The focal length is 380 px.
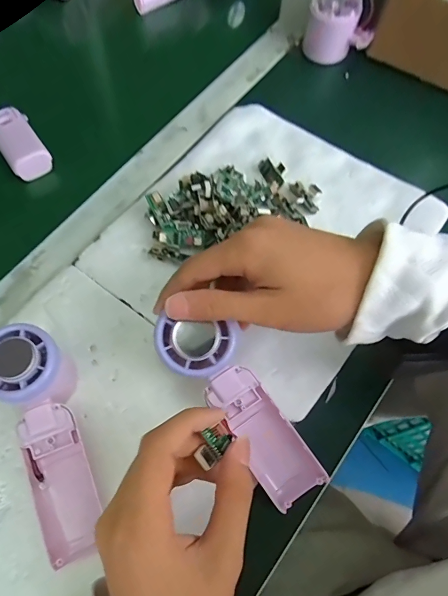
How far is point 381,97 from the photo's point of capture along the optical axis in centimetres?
53.0

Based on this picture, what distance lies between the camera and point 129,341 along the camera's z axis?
1.035ft

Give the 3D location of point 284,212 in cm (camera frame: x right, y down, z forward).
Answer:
(5.3, -7.4, 37.7)

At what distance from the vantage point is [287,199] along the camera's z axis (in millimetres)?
387

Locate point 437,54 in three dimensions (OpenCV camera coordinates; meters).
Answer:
(0.219, -0.246, 0.467)

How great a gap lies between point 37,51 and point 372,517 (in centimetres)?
99.2

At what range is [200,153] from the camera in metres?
0.432

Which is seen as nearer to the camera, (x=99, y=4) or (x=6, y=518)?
(x=6, y=518)

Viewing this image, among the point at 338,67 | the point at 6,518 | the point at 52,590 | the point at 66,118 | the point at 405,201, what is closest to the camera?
the point at 52,590

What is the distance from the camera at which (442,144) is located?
0.522 m

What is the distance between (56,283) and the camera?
341 millimetres

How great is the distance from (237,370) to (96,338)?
0.422ft

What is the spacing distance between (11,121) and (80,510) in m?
0.416

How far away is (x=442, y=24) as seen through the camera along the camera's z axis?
445mm

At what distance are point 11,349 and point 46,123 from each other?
74.6 centimetres

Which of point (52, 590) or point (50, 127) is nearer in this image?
point (52, 590)

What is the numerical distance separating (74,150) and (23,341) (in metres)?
0.753

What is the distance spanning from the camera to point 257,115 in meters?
0.448

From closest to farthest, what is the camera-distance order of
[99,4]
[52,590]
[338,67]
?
[52,590]
[338,67]
[99,4]

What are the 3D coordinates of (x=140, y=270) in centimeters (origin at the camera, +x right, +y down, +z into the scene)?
(-7.9, -2.1, 35.3)

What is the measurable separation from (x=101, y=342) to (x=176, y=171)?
0.208 m

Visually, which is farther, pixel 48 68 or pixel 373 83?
pixel 48 68

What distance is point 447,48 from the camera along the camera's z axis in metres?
0.456
